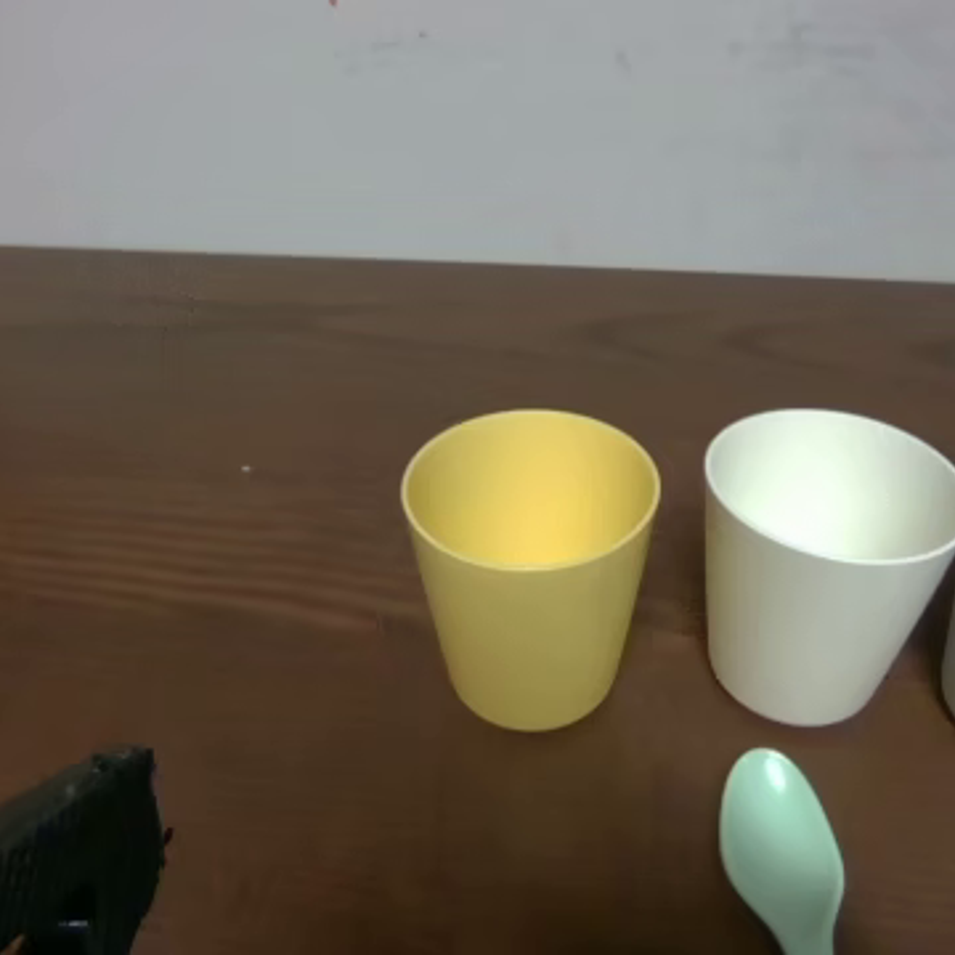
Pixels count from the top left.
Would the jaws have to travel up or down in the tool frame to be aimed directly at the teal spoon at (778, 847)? down
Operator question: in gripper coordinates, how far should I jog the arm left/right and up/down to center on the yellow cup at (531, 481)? left by 0.7 cm, down by 5.7 cm
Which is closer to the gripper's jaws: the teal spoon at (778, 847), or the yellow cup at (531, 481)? the teal spoon
